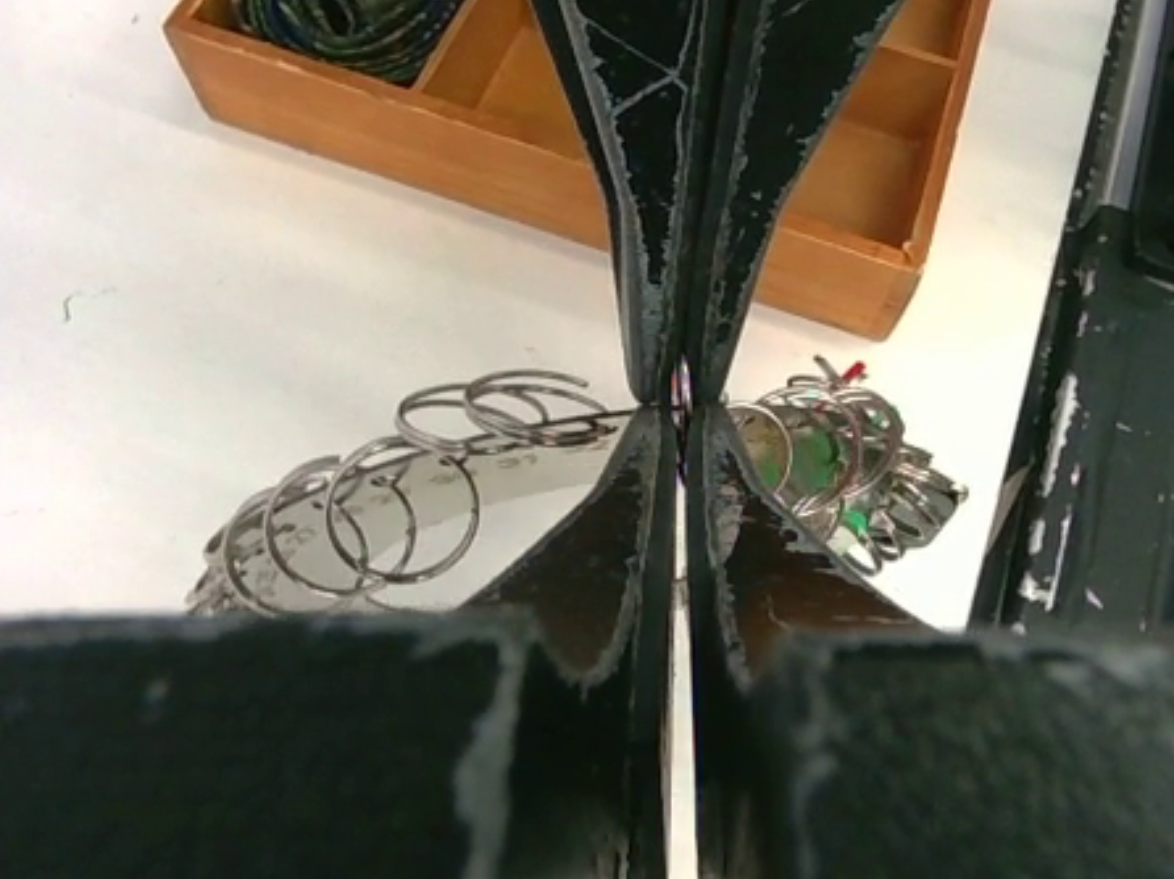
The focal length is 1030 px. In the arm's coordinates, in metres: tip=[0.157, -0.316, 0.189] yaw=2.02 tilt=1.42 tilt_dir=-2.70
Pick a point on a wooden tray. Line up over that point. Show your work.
Wooden tray: at (480, 135)
Going straight down, the gripper lands at: (681, 425)
Offset right in the image: about -0.056 m
Offset up in the image: about 0.151 m
Image right, in the arm's axes = (cos(yaw), sin(yaw)) = (cos(2.02), sin(2.02)) = (-0.434, 0.901)
Image up, in the arm's axes = (-sin(yaw), cos(yaw)) = (-0.901, -0.434)
Move = offset right * image right + offset up * image up = -0.056 * (-0.434, 0.901) + 0.151 * (-0.901, -0.434) = (-0.112, -0.116) m
Goal = tip + move = (0.157, -0.316) + (-0.112, -0.116) = (0.045, -0.432) m
Length of the move = sqrt((-0.112)^2 + (-0.116)^2) = 0.161 m
Lined up before the move (within 0.02 m)? 0.161 >= 0.02, so no
